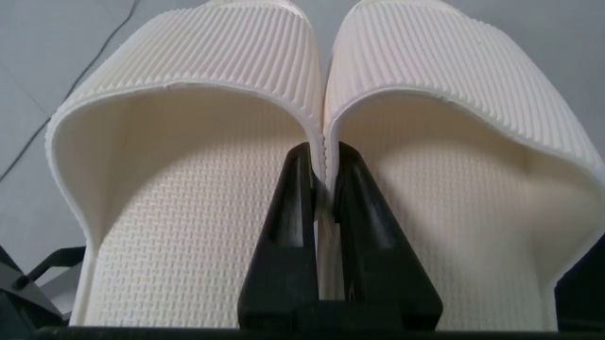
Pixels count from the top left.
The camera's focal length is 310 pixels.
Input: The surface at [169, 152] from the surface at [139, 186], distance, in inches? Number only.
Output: 0.9
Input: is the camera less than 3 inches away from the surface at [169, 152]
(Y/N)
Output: N
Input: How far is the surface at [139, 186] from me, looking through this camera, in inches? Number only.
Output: 5.9
